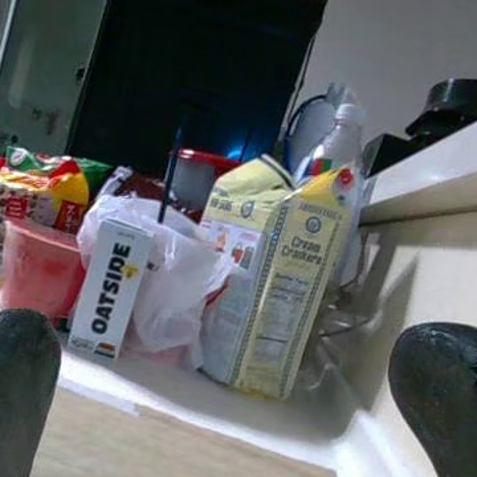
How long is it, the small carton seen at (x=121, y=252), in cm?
11.4 centimetres

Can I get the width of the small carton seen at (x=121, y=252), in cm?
4.6 centimetres

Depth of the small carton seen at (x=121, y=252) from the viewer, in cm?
44.0 centimetres

